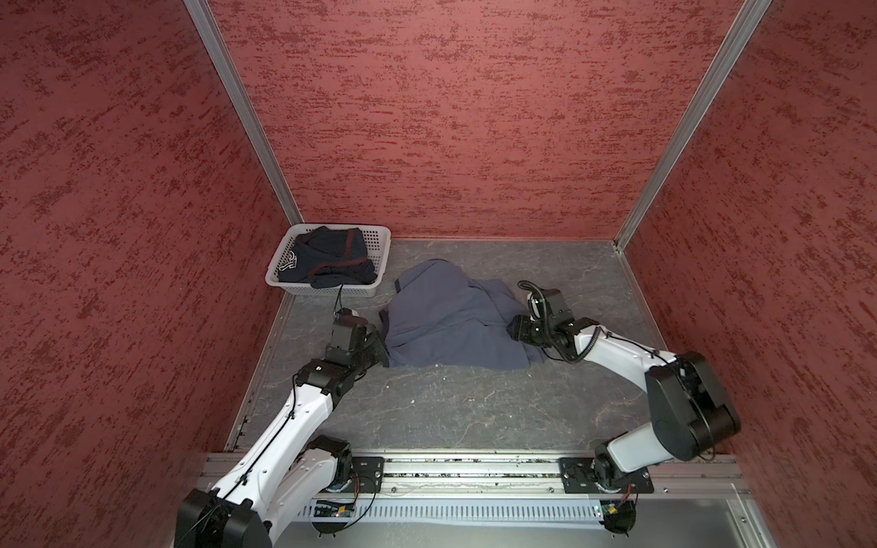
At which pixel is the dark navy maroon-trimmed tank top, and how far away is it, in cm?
(324, 257), 107.5 cm
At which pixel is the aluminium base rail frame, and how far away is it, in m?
(521, 476), 0.764 m
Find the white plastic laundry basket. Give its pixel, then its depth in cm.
(377, 238), 115.6 cm
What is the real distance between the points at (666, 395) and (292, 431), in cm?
53.6
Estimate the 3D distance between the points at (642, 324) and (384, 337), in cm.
78.7
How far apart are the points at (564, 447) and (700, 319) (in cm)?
50.9
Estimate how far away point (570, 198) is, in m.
1.13
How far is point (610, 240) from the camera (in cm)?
127.9
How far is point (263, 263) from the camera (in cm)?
100.4
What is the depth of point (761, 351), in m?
0.72
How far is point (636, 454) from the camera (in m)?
0.59
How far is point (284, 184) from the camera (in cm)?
107.7
